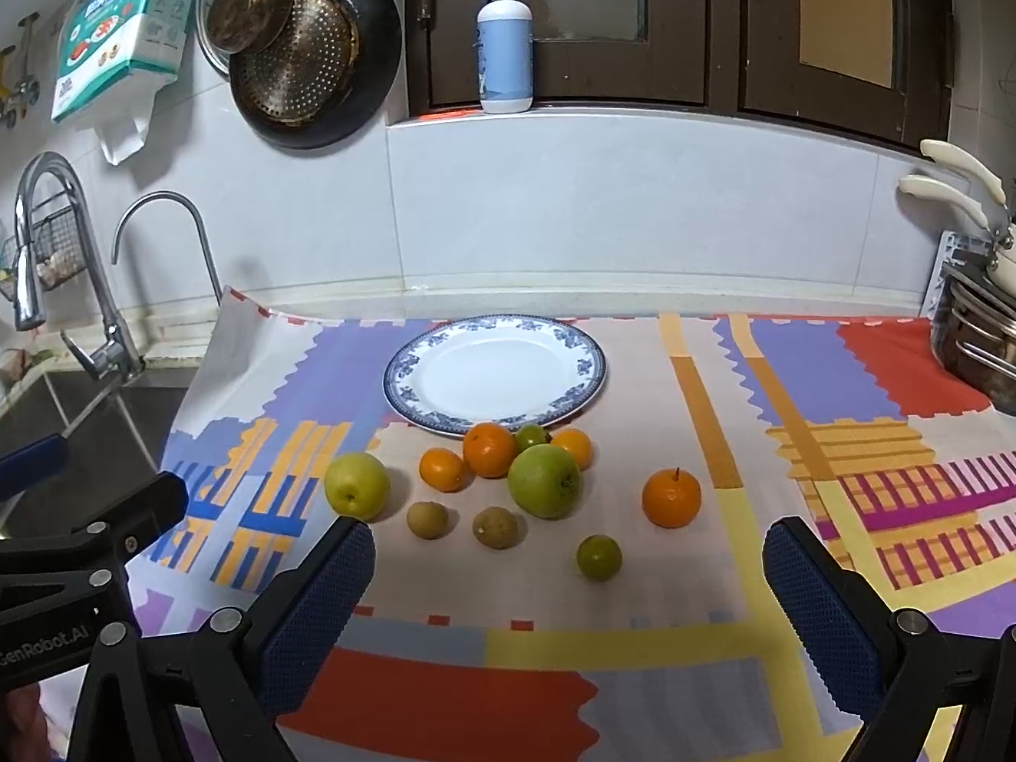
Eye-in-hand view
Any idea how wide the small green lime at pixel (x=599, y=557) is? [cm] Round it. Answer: Probably around 3 centimeters.
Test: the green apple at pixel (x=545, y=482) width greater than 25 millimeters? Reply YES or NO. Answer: YES.
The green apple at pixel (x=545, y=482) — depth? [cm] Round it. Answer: I'd estimate 30 centimeters.
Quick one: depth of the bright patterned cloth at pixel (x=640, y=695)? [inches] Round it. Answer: Its depth is about 8 inches.
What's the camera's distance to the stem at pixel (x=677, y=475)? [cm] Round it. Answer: That's 30 centimeters.
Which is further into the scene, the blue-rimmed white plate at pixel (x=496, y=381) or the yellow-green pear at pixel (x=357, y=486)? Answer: The blue-rimmed white plate, it's more distant.
